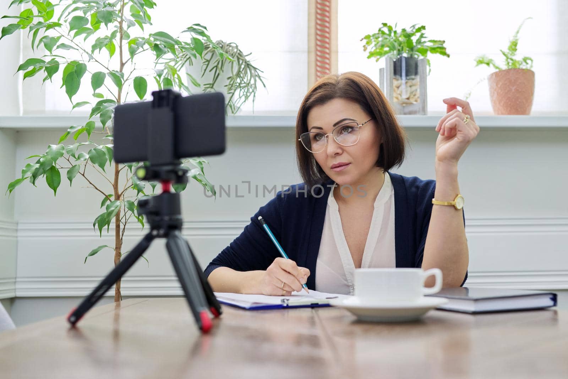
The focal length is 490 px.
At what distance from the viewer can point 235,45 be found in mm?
1818

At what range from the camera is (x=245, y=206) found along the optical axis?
73.7 inches

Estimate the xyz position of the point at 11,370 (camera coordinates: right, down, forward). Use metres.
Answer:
(-0.23, 0.15, 0.41)

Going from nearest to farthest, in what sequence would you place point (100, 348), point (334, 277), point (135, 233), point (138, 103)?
point (100, 348), point (138, 103), point (334, 277), point (135, 233)

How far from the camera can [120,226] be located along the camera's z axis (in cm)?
182

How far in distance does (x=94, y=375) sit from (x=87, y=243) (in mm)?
1576

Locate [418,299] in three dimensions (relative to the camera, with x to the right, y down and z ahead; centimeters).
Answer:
(17, 14, 61)

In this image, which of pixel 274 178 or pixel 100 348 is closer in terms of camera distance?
pixel 100 348

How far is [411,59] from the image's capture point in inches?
71.6

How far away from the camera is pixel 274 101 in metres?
1.99

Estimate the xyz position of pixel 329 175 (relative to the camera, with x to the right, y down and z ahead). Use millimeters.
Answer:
(136, -42, 1434)

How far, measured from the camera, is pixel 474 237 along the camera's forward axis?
73.1 inches

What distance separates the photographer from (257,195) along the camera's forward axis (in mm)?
1877

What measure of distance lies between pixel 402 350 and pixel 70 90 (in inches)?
48.6

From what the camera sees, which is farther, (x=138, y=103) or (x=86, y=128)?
(x=86, y=128)

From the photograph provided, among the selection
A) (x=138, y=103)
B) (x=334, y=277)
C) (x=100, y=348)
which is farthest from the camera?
(x=334, y=277)

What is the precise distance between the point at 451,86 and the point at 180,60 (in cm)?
110

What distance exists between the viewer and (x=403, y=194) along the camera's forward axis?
143cm

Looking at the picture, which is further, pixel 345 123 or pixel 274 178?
pixel 274 178

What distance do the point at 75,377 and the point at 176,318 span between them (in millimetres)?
288

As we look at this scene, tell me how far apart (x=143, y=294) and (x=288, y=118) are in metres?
0.86

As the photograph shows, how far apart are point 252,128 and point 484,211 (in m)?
0.96

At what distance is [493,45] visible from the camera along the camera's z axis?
6.56ft
